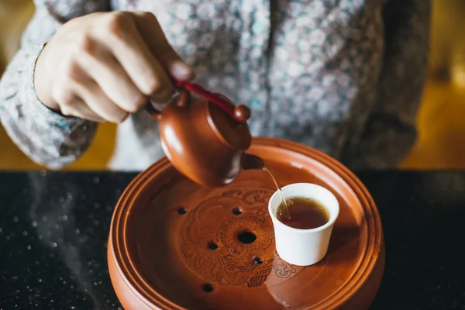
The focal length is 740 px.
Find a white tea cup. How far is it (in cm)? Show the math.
Position in the image: (303, 238)
Opposite edges: (298, 265), (309, 183)
Size in pixels = sqrt((309 - 298)**2 + (265 - 183)**2) = 83 px
Real size ~ 6.0 cm
Distance = focal length * real size / size in pixels = 740 * 6.0 / 83 = 53.5 cm
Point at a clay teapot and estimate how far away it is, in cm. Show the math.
Position in the image: (204, 136)
Opposite edges: (172, 98), (239, 171)
Size in pixels = sqrt((239 - 172)**2 + (171 - 98)**2) = 99 px
Real size ~ 6.8 cm
Distance = focal length * real size / size in pixels = 740 * 6.8 / 99 = 50.8 cm
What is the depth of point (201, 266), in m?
0.554
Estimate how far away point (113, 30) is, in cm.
49.2
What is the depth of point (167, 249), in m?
0.568
